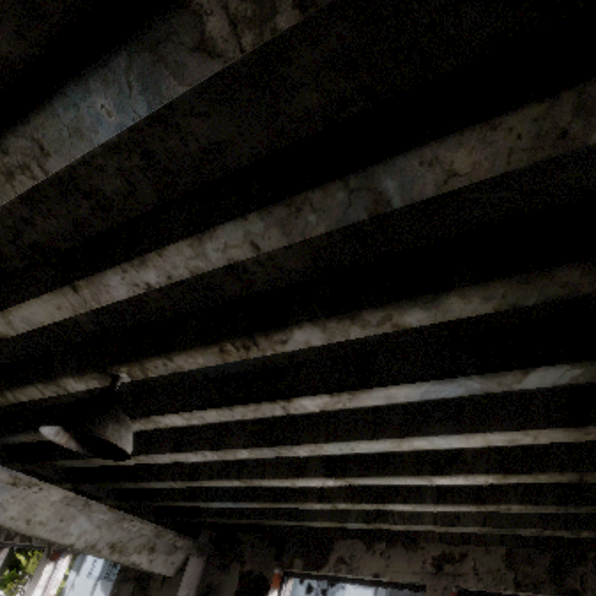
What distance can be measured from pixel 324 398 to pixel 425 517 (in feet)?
6.95

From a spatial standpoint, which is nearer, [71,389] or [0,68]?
[0,68]

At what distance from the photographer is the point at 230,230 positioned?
71.3 inches

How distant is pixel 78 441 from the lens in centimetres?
304

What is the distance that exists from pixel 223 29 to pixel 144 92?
0.30 metres

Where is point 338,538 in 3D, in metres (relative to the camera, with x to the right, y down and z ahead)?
(0.41, 2.31, 5.24)

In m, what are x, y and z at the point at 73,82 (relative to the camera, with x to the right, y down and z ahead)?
(-0.52, -0.51, 1.51)

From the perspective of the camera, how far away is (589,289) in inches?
61.3

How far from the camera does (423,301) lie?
6.00 feet

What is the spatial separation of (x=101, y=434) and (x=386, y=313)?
5.04 feet

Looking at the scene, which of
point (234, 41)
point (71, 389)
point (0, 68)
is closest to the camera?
point (234, 41)

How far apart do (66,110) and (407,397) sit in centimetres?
164

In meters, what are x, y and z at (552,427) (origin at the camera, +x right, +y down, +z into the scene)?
(1.13, 0.57, 2.32)

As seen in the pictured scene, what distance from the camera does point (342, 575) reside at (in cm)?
503

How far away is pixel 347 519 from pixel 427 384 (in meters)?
2.81

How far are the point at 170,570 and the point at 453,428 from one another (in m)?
4.52

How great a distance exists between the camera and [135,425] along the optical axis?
12.2 ft

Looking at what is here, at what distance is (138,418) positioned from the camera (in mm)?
3587

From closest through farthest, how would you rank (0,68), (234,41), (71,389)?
(234,41) → (0,68) → (71,389)

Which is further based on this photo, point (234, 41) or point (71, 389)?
point (71, 389)

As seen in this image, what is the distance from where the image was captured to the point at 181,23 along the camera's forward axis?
50.4 inches

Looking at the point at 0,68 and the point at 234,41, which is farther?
the point at 0,68

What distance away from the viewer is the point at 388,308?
1.92m
